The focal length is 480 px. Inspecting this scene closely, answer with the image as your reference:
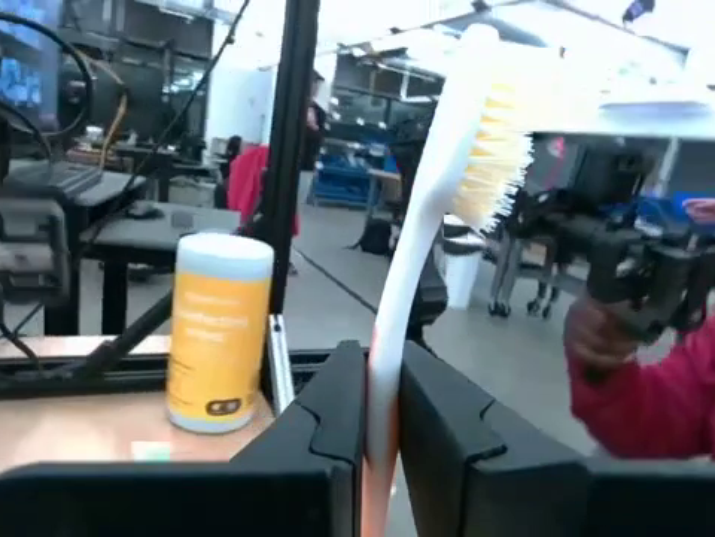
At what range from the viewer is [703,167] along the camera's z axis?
13.014ft

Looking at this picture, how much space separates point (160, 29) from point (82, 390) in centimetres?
502.1

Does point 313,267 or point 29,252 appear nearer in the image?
point 29,252

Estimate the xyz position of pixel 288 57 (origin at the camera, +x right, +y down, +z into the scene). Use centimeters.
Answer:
(-8.4, -25.2, 57.2)

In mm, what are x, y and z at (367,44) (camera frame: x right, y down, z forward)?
(94, -2385, 5150)

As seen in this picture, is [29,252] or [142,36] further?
[142,36]

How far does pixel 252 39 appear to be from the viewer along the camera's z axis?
442.9cm

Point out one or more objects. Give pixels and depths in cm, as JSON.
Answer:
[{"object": "white toothbrush", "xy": [444, 196], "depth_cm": 8.8}]

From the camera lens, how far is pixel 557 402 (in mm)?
2737

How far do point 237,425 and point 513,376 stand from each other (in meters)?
2.695

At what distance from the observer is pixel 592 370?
59.0 centimetres

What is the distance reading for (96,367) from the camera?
22.34 inches

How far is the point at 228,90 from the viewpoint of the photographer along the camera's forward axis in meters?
4.384

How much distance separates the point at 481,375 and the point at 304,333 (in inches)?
43.99

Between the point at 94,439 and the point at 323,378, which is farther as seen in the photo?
the point at 94,439

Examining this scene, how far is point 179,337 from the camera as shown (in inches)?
20.53

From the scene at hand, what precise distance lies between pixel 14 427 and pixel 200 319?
22.7cm

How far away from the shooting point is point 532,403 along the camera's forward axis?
265.7 centimetres
